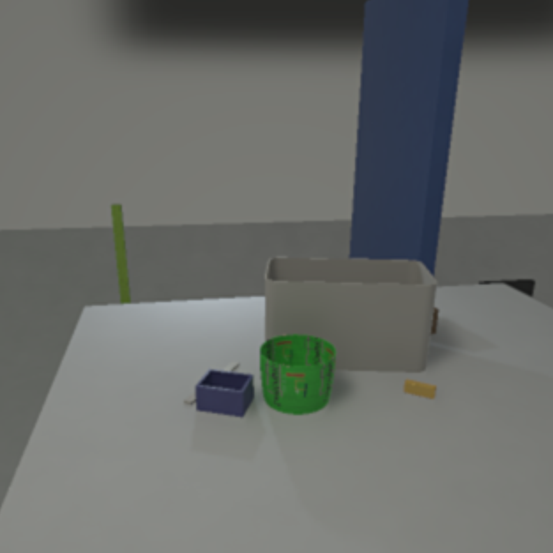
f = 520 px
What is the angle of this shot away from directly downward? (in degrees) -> 73
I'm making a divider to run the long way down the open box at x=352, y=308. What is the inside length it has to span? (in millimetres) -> 293
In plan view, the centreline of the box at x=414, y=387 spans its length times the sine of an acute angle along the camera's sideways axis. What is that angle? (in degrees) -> 63
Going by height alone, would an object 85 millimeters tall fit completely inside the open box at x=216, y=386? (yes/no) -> No.
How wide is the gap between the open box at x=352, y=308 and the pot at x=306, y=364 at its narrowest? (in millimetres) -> 39
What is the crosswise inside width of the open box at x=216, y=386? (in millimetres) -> 51
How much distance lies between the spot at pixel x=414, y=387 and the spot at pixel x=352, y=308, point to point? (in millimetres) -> 168
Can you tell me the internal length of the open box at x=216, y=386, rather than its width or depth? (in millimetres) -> 68
